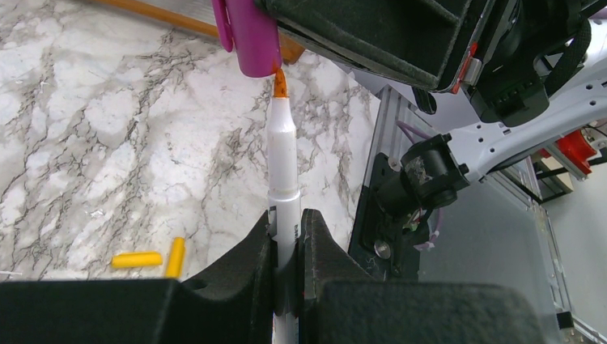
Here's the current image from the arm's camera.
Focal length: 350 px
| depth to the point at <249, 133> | 0.481 m |
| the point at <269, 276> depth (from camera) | 0.078 m |
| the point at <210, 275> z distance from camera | 0.079 m |
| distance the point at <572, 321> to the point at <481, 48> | 0.793 m |
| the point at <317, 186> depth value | 0.504 m |
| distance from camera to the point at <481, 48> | 0.137 m |
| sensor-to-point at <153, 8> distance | 0.464 m |
